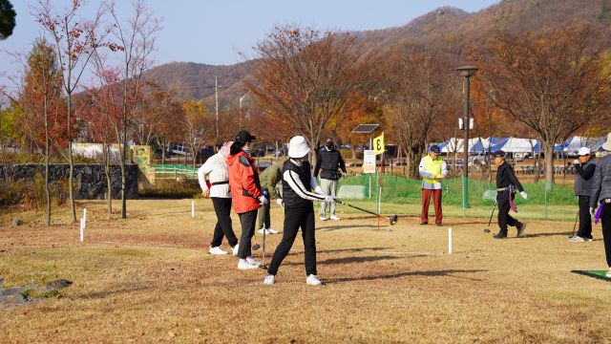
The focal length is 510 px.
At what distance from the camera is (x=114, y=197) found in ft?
62.3

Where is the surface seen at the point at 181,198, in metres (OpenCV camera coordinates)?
(-4.84, 1.03, 20.02)

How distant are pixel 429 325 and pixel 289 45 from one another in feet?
57.4

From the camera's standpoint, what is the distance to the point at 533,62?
20172 millimetres

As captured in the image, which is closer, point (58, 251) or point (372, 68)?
point (58, 251)

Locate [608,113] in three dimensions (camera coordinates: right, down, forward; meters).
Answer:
(12.61, -2.44, 21.25)

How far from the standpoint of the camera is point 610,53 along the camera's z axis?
2897cm

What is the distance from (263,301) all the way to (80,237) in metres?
6.40

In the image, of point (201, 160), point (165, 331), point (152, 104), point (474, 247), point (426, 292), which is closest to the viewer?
point (165, 331)

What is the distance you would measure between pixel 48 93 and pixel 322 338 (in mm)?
12545

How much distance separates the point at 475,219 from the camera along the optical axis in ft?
46.8

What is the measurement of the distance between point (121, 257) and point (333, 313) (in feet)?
13.2

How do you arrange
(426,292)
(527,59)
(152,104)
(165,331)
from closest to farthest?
(165,331), (426,292), (527,59), (152,104)

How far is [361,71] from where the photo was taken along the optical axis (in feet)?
71.7

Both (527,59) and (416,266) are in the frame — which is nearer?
(416,266)

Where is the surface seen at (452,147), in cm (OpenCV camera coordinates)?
(985, -163, 3409)

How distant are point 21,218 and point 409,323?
43.1ft

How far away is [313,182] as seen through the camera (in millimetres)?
6031

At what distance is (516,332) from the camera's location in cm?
426

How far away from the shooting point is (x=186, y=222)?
13125 mm

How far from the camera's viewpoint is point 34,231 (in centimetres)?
1173

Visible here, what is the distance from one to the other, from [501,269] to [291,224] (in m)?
3.47

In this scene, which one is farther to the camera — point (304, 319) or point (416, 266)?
point (416, 266)
